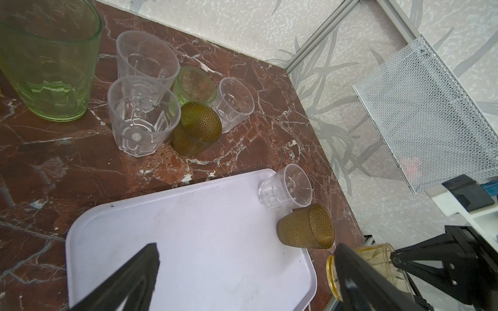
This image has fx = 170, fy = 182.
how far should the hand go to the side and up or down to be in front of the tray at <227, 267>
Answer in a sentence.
You point straight at the tray at <227, 267> after moving 3.3cm left and 20.2cm down.
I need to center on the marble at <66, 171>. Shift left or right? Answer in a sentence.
To center on the marble at <66, 171>, the arm must translate left.
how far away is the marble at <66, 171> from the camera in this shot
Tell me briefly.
From the lens, the marble at <66, 171> is about 22.3cm away.
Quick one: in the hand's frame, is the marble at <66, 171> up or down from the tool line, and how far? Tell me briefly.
It's 3.0cm down in the gripper's frame.
